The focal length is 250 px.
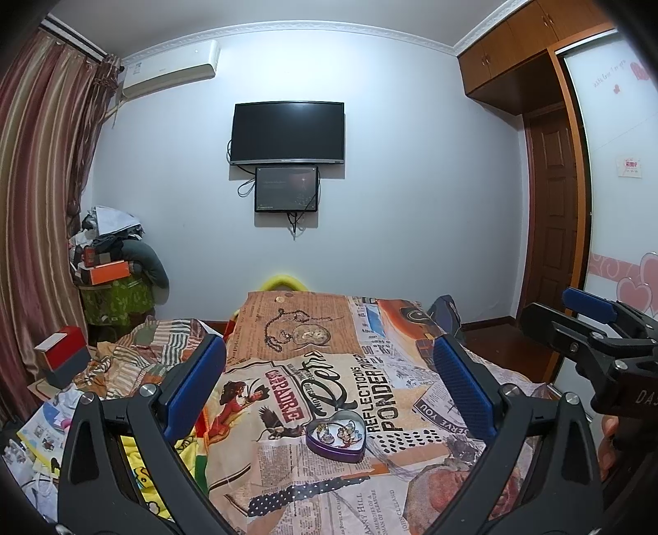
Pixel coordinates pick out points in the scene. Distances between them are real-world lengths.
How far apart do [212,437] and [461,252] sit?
77.02 inches

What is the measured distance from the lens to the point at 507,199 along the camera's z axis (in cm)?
177.4

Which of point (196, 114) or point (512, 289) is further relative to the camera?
point (512, 289)

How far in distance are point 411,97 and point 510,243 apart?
151.5 centimetres

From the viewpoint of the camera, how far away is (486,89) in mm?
1347

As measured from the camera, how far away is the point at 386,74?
4.819 feet

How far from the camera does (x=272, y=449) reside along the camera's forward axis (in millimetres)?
340

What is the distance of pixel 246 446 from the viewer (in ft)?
1.157

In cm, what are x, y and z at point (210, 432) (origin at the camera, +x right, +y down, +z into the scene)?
(-25.8, 36.0, 41.2)

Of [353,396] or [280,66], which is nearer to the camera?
[353,396]

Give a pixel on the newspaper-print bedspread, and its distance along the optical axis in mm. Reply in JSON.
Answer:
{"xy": [288, 465], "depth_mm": 298}

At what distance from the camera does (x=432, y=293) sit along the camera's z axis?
1837 mm

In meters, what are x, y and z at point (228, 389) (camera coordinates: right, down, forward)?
(-0.244, 0.298, 0.517)

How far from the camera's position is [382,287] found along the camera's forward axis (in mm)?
1777

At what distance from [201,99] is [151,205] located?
0.848 meters

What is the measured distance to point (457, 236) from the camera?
177.1 cm

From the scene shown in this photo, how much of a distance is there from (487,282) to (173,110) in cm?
290.3

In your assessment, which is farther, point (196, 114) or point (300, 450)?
point (196, 114)

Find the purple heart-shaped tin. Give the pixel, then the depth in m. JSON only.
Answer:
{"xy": [335, 436], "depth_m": 0.341}
